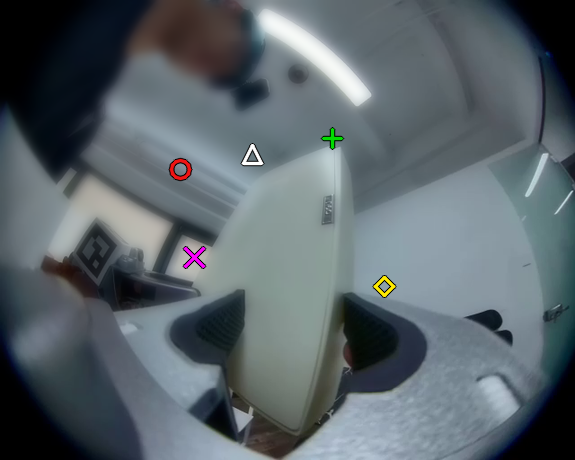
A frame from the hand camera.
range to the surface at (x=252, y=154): 6 feet
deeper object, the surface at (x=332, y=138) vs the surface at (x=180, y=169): The surface at (x=332, y=138)
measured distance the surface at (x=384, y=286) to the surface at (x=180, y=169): 8 feet
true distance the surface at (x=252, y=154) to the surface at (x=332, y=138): 4 feet
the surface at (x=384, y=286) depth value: 4 feet
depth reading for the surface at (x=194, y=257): 4 feet
